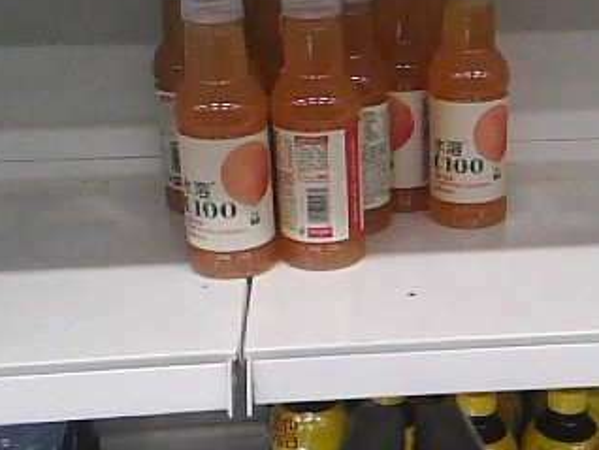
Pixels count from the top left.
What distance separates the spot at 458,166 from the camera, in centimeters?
71.5
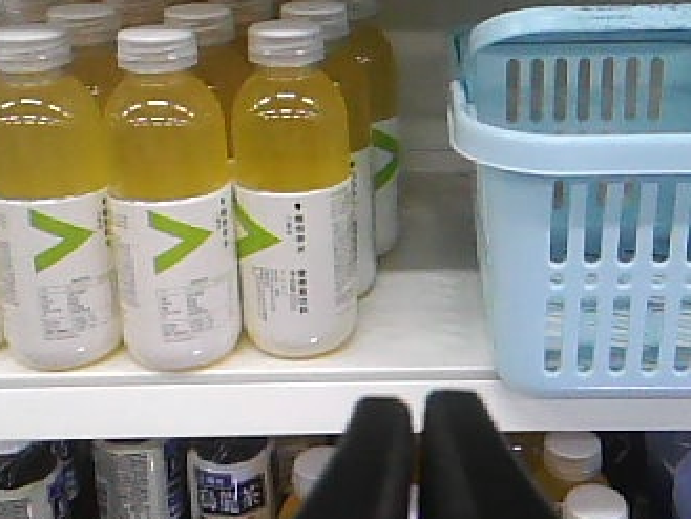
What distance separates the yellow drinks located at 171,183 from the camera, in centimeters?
54.0
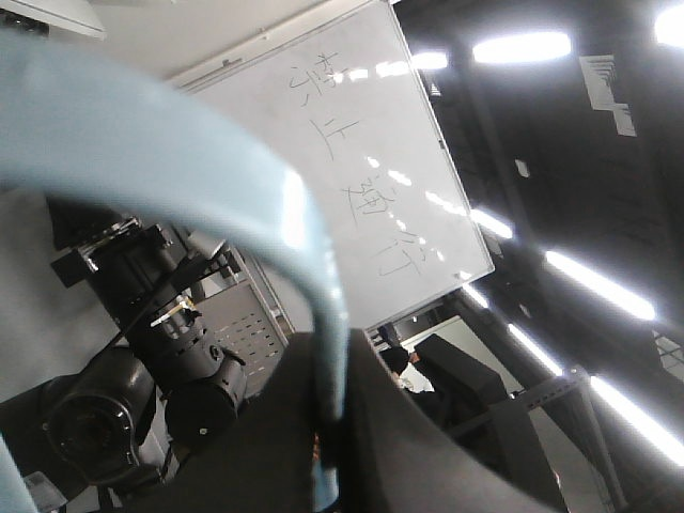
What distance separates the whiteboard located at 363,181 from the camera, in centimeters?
205.3
